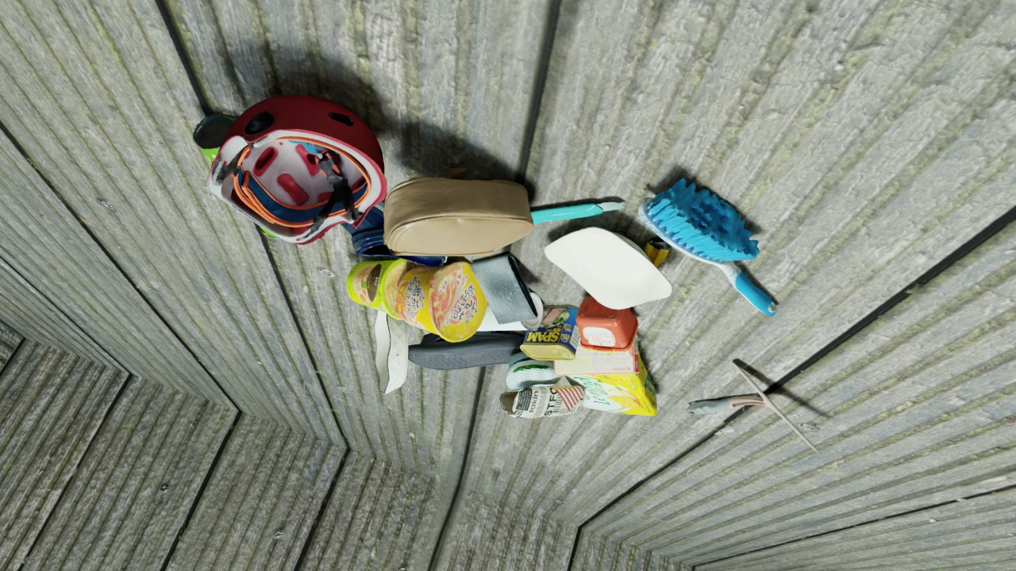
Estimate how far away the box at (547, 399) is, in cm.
139.8
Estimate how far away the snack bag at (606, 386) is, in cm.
142.0
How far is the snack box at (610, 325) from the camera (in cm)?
121.2
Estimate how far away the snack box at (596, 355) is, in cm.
130.3
